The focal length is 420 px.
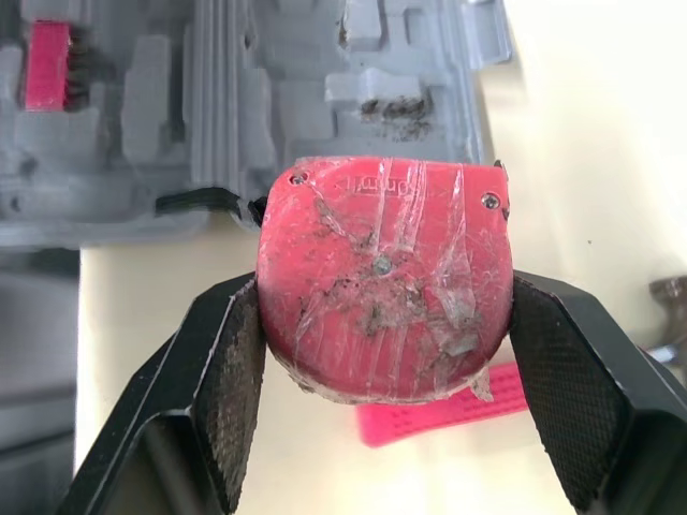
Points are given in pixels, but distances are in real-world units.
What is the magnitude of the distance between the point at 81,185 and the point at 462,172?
0.557 feet

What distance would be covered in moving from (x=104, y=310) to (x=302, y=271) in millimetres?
136

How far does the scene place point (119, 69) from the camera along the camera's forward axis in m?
0.20

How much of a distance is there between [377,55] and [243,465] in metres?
0.20

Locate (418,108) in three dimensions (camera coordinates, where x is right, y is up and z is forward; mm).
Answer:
(37, 74, 207)

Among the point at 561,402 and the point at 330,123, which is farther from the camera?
the point at 330,123

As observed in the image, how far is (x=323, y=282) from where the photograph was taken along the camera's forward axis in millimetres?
89

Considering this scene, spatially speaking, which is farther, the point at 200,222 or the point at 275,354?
the point at 200,222

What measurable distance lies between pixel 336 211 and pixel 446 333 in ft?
0.12

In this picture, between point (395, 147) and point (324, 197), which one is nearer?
point (324, 197)

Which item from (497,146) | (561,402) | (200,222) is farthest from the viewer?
(497,146)

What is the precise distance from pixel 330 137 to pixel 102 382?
0.488 ft

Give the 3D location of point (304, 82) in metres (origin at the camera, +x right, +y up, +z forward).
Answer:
(-0.019, 0.087, 0.208)

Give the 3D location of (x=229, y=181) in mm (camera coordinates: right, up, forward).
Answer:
(-50, 34, 185)

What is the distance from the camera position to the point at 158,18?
0.676 ft

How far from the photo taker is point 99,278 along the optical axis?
187 mm

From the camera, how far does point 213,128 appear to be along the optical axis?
0.19 meters

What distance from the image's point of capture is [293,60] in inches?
8.27

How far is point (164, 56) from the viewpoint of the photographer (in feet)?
0.65

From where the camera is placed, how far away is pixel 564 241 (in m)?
0.21

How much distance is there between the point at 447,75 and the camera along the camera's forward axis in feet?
0.69

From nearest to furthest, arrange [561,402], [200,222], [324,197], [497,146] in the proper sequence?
[561,402] < [324,197] < [200,222] < [497,146]

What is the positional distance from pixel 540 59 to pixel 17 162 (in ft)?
0.87
